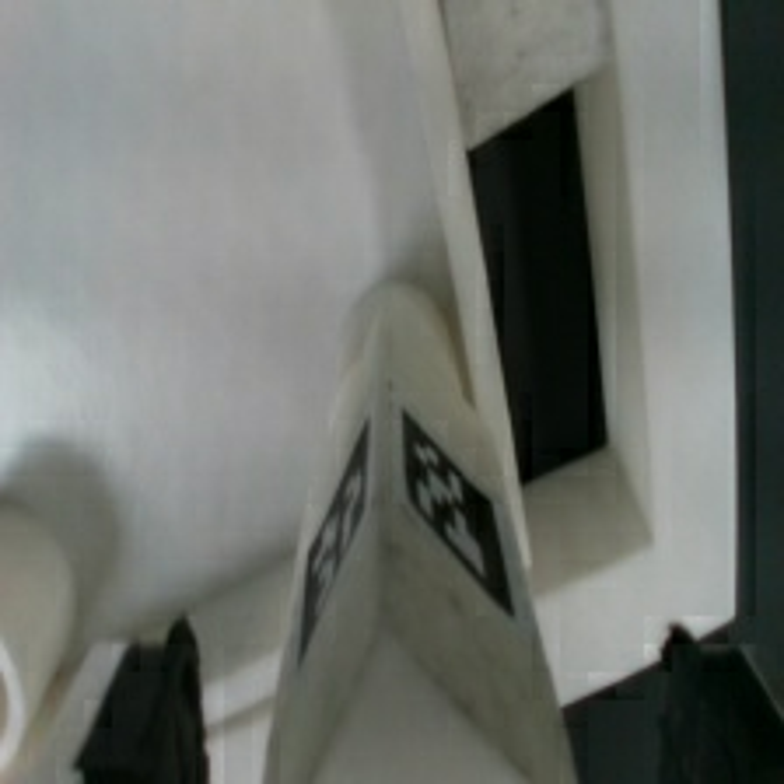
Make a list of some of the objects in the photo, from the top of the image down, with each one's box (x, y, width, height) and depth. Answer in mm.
white post with markers: [266, 284, 308, 500]; 75 mm
white plastic tube: [0, 508, 77, 262]; 150 mm

